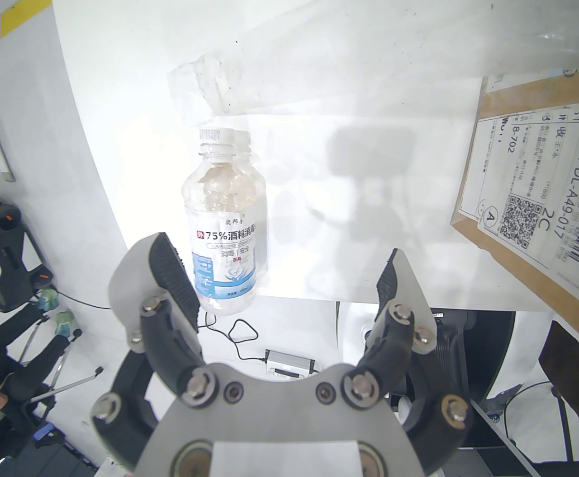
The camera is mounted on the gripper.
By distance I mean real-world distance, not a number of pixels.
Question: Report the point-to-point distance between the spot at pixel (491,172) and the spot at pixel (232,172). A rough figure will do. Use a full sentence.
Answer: The spot at pixel (491,172) and the spot at pixel (232,172) sit about 20 cm from each other.

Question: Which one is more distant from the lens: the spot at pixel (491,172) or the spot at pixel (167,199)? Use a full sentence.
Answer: Of the spot at pixel (491,172) and the spot at pixel (167,199), the more distant from the viewpoint is the spot at pixel (167,199).

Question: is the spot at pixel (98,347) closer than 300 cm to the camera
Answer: Yes

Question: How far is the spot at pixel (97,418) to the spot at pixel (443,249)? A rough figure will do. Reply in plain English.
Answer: Straight-line distance, the spot at pixel (97,418) to the spot at pixel (443,249): 27 cm.

